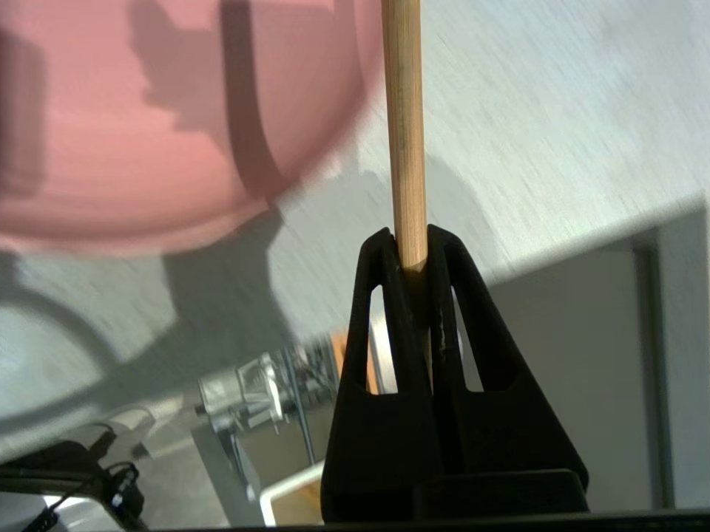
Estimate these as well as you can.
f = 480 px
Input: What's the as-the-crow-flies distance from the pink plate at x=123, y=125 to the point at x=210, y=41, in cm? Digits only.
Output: 4.4
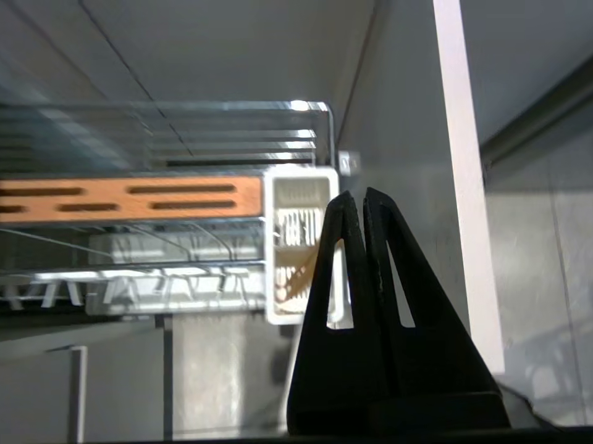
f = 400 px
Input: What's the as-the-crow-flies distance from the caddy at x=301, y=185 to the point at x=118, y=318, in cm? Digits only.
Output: 50.4
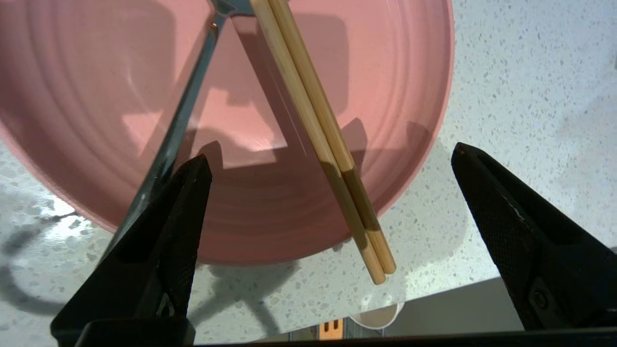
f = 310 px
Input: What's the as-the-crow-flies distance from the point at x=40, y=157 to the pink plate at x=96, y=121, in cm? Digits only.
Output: 2.7
